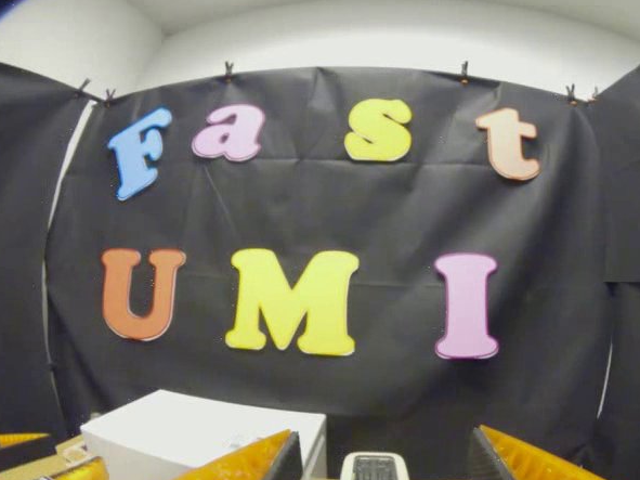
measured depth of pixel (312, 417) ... 61.7 cm
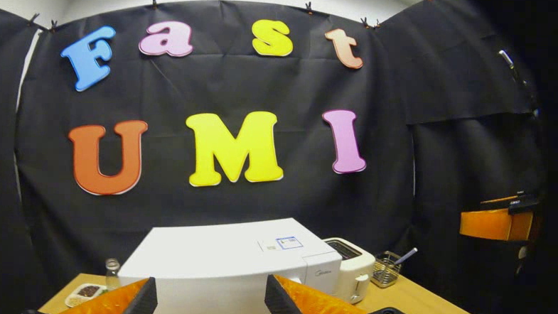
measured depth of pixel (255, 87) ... 84.7 cm
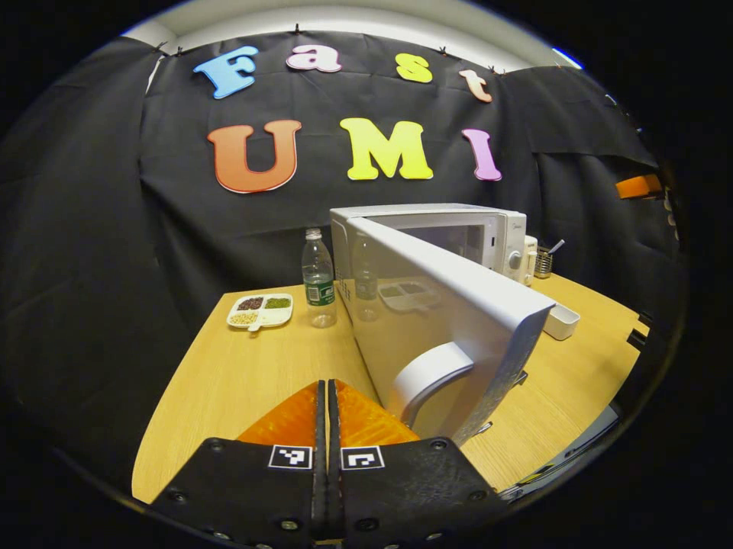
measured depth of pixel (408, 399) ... 11.3 cm
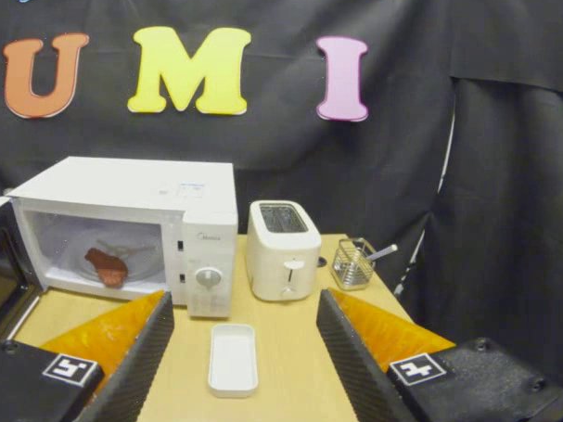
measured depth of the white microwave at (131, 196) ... 44.3 cm
